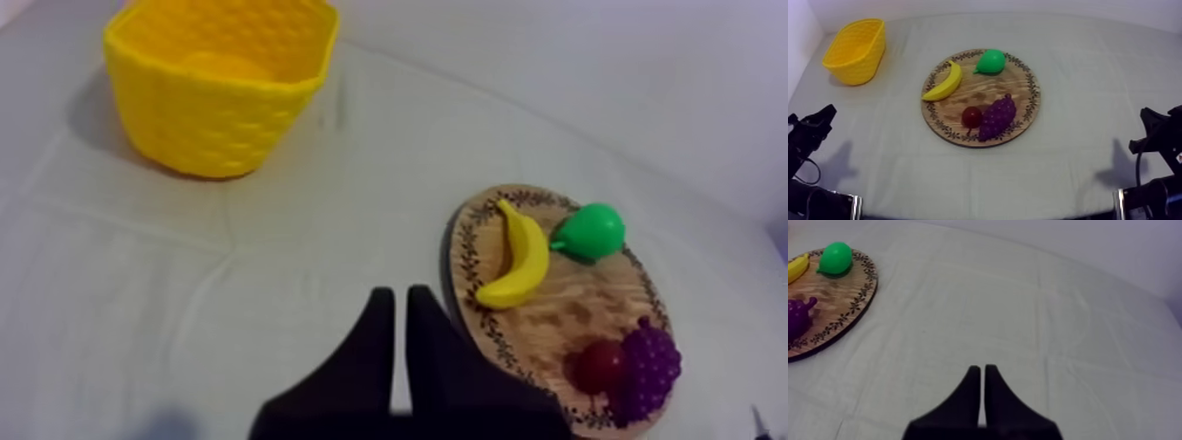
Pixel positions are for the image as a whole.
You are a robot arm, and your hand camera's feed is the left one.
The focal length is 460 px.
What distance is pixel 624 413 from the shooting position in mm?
358

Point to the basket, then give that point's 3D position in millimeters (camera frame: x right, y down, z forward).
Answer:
(223, 83), at (-126, -104, 309)

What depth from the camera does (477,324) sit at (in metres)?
0.388

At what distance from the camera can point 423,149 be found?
1.832ft

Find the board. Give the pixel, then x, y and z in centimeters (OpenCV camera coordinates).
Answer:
(553, 319), at (16.5, 9.9, 44.0)

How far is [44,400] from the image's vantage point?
0.219m

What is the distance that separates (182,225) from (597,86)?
708mm

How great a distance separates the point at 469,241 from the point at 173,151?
296 millimetres

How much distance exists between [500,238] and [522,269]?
0.205 ft

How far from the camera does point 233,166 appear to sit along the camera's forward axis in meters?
0.389

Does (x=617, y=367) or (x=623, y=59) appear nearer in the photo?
(x=617, y=367)

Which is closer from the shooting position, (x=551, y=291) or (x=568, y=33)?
(x=551, y=291)

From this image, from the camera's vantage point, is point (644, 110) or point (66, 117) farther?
point (644, 110)

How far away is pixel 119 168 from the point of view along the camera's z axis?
14.52 inches

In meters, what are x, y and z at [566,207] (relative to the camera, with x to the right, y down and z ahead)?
(0.230, -0.022, 0.574)

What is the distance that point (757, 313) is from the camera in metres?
0.606

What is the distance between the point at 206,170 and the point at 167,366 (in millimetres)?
182

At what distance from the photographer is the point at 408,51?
0.689 meters

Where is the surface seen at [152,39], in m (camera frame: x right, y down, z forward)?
(-0.245, -0.188, 0.387)

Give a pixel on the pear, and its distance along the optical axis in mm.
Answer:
(591, 230), 494 mm
